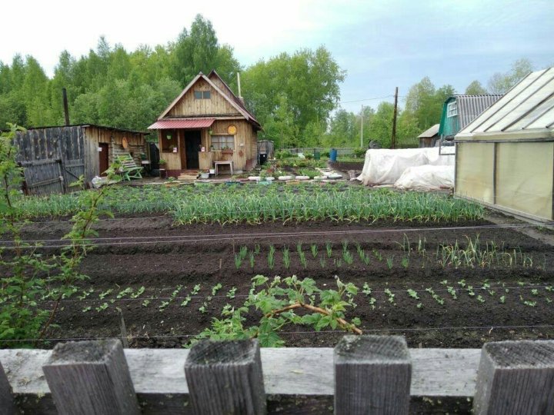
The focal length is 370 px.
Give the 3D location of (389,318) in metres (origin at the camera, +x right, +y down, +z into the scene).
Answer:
(1.04, 1.03, 3.40)

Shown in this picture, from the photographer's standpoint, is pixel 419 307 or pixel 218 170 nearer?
pixel 419 307

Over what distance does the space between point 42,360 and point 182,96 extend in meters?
20.3

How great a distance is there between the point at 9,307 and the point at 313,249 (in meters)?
3.40

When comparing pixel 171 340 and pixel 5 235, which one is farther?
pixel 5 235

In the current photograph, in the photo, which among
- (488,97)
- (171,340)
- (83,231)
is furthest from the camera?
(488,97)

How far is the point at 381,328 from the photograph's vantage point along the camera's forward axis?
3260mm

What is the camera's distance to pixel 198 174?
18.7 m

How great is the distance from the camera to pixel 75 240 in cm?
262

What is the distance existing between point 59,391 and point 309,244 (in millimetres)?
4811

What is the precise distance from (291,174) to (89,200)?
57.7 ft

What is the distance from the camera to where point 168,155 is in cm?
1953

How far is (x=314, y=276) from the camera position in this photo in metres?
4.41

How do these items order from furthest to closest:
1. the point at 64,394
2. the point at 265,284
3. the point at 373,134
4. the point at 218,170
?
the point at 373,134, the point at 218,170, the point at 265,284, the point at 64,394

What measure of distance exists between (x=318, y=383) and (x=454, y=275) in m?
3.99

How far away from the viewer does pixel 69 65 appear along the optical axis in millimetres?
40844

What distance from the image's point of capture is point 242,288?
4.19 metres

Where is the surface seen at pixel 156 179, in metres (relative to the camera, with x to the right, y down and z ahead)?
(-6.16, -1.44, 18.86)

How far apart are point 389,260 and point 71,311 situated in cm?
362

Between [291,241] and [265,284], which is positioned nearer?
[265,284]

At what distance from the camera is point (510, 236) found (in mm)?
5871

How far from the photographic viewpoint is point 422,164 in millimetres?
14281

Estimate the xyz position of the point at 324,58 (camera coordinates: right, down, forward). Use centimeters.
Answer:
(656, -2075, 5112)
